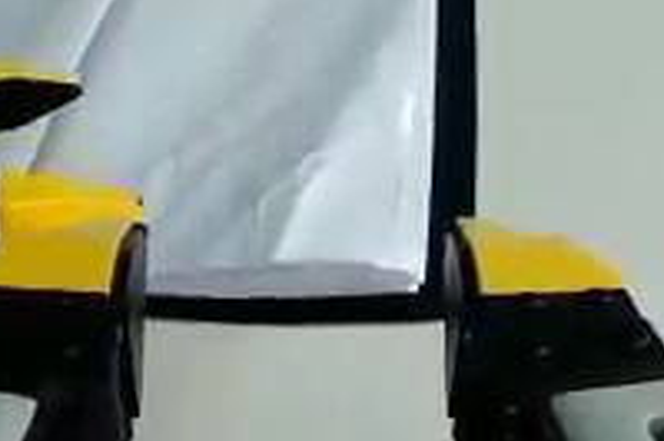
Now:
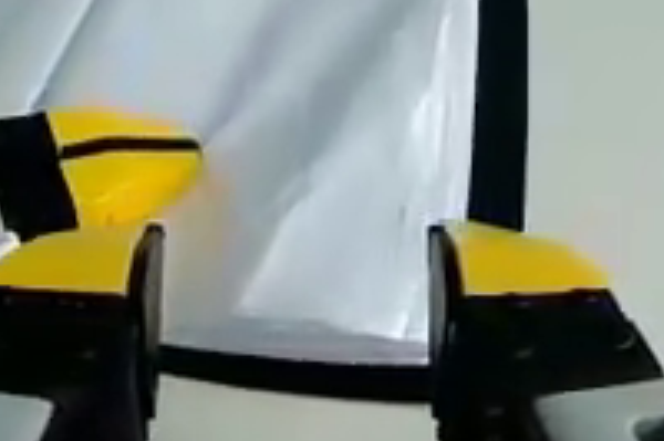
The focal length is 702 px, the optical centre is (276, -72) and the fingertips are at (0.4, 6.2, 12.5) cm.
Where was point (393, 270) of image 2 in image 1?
[384, 231]
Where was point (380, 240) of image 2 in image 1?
[371, 209]
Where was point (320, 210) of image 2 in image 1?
[315, 188]
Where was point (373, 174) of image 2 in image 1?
[362, 159]
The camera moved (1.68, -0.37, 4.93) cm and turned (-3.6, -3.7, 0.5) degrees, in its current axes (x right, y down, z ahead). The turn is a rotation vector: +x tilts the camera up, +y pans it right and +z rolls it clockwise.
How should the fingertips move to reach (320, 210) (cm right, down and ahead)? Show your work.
Match in image 1: (315, 188)
Lens distortion: large, but it has little effect on this depth
With the camera's turn undone = (315, 188) rotated by (3.6, 3.7, -0.5) degrees = (361, 140)
Shift in y = 140 − 210 = -70 px
Pixels from centre = 140 − (-72) = 212 px
Depth = (focal length × move down − pixels from centre × move ahead) ÷ shift = (702 × (-0.37) − 212 × 4.93) ÷ (-70) = (-259.74 − 1045.16) ÷ (-70) = -1304.9 ÷ (-70) = 18.6 cm
Right of the camera ≈ 1.2 cm
Down from the camera ≈ 8.0 cm
From the fingertips = (right, down, depth) − fingertips = (1.2, 8.0, 18.6) − (0.4, 6.2, 12.5) = (0.8, 1.8, 6.1) cm
If I closed now, would that point be between the fingertips? no
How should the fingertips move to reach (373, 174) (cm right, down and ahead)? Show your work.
Match in image 1: (362, 159)
Lens distortion: small
With the camera's turn undone = (362, 159) rotated by (3.6, 3.7, -0.5) degrees = (408, 112)
Shift in y = 112 − 174 = -62 px
Pixels from centre = 112 − (-72) = 184 px
Depth = (focal length × move down − pixels from centre × move ahead) ÷ shift = (702 × (-0.37) − 184 × 4.93) ÷ (-62) = (-259.74 − 907.12) ÷ (-62) = -1166.86 ÷ (-62) = 18.8 cm
Right of the camera ≈ 2.7 cm
Down from the camera ≈ 7.0 cm
From the fingertips = (right, down, depth) − fingertips = (2.7, 7.0, 18.8) − (0.4, 6.2, 12.5) = (2.3, 0.8, 6.3) cm
If I closed now, would that point be between the fingertips? no
